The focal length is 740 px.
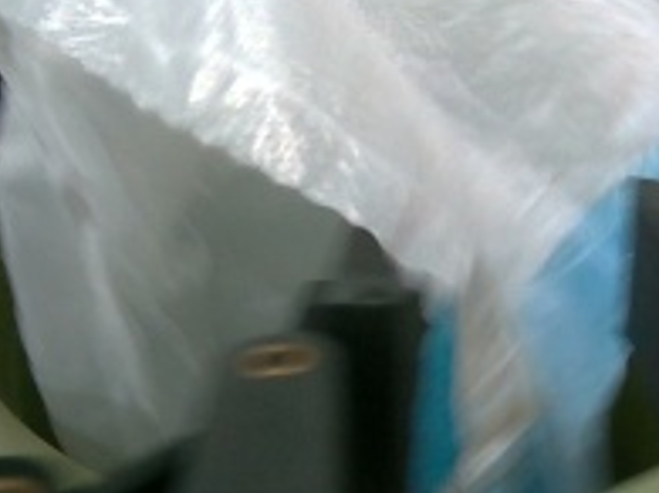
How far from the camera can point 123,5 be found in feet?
0.415

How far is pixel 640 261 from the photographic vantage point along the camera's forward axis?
0.291 ft

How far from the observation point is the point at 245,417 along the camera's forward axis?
6.6cm

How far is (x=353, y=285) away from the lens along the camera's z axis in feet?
0.274

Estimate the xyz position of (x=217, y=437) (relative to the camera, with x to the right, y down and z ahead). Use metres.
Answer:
(-0.009, 0.016, 0.064)

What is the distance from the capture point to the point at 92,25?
12.5 centimetres

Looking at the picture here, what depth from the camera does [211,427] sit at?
0.215 feet

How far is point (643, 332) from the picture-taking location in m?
0.089

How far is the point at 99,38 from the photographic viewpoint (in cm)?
12.5

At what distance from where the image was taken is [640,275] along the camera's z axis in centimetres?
8.9
